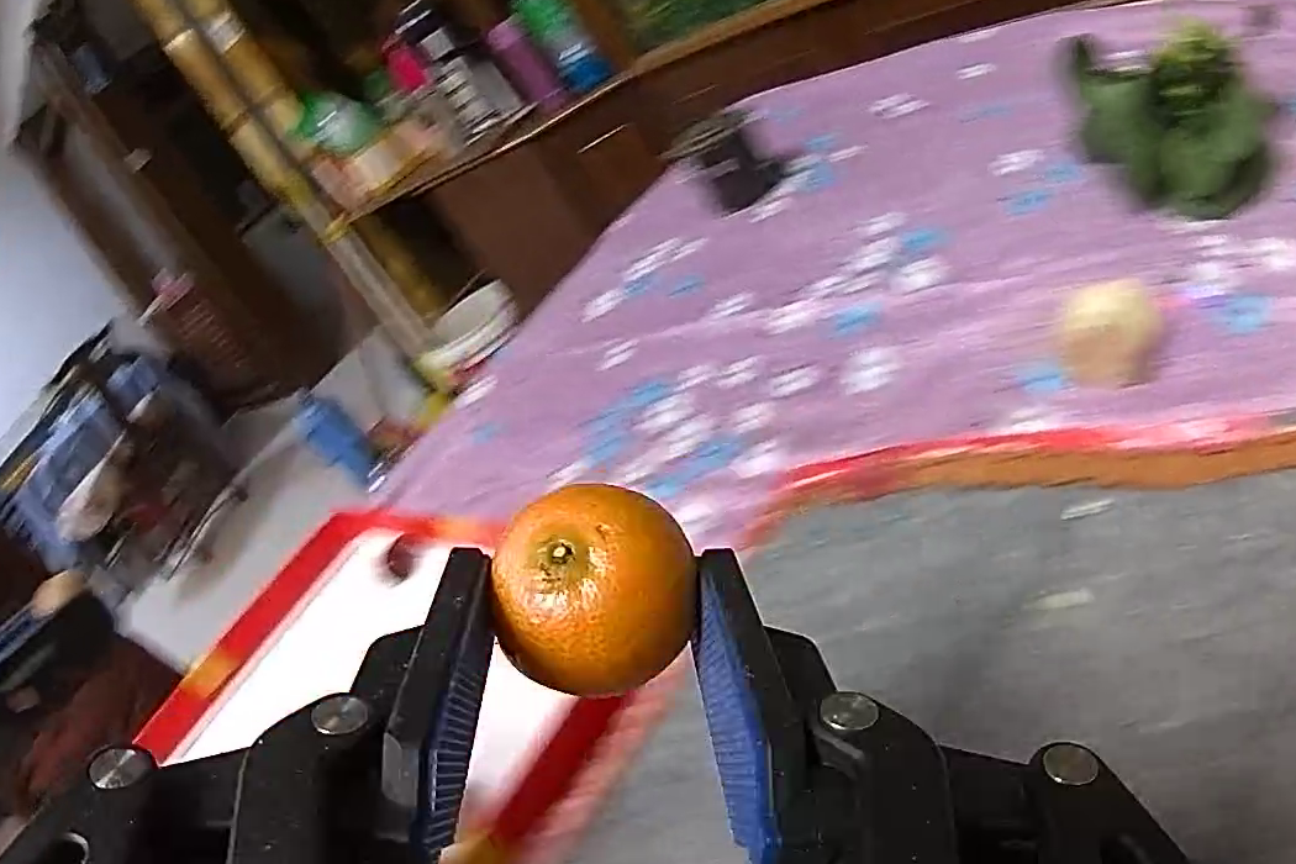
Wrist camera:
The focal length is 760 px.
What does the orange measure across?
Roughly 0.030 meters

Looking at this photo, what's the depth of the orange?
Roughly 0.106 meters

